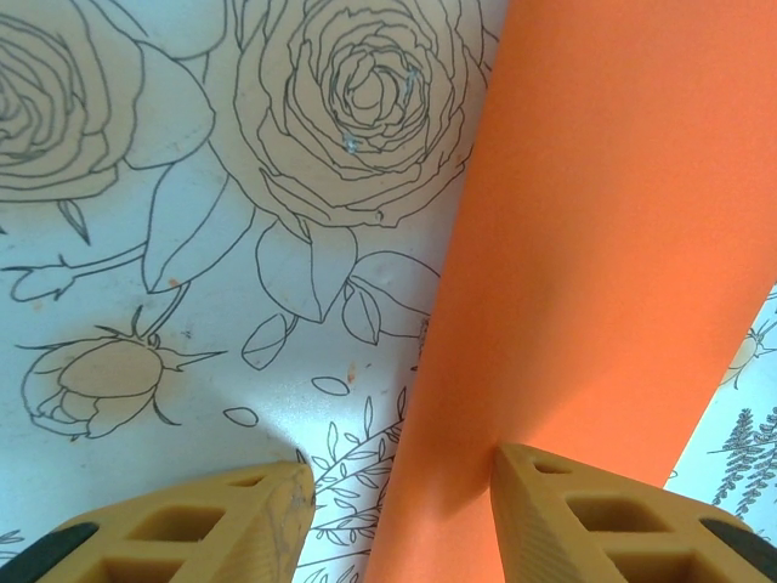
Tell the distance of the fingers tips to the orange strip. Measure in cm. approximately 5.6 cm
